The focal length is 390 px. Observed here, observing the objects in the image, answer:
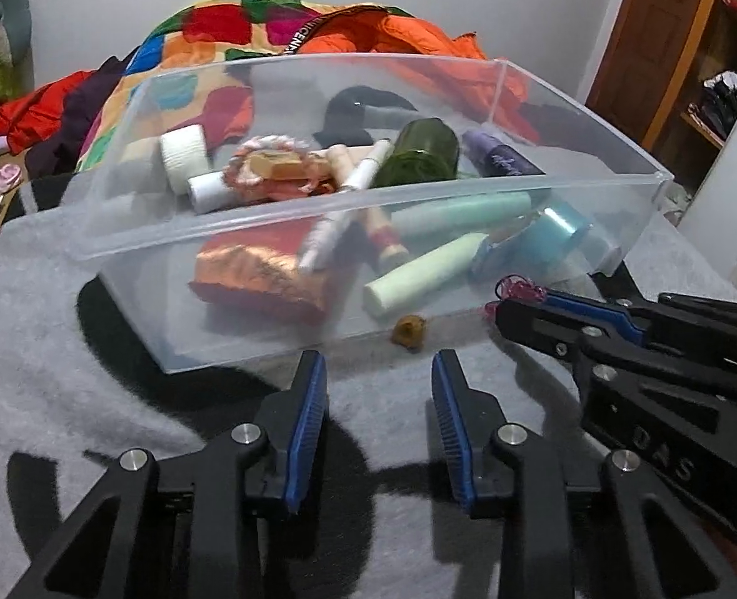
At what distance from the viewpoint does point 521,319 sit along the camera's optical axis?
146 millimetres

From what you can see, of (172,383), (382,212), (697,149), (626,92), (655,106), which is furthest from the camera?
(626,92)

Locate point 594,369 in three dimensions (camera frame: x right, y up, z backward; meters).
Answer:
(0.063, -0.021, -0.093)

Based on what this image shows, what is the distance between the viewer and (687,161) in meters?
1.120

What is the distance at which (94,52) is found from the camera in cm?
109.0

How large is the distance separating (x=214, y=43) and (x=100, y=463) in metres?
0.762

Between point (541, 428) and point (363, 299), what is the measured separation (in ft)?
0.288

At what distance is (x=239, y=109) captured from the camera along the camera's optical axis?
20.5 centimetres

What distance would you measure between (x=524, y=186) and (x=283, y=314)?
0.092 meters

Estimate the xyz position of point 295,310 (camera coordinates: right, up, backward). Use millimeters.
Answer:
(-25, -4, -129)

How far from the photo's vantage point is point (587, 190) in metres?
0.129

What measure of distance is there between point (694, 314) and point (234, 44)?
0.817m

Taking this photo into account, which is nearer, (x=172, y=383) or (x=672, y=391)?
(x=672, y=391)

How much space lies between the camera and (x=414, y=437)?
0.133 m

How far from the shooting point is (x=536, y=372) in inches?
6.09

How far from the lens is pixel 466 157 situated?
26.7 centimetres

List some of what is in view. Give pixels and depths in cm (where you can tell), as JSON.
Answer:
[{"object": "small brown trinket", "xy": [409, 330], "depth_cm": 15.6}, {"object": "clear plastic bin", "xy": [600, 155]}]

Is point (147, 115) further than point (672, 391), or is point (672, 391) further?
point (147, 115)
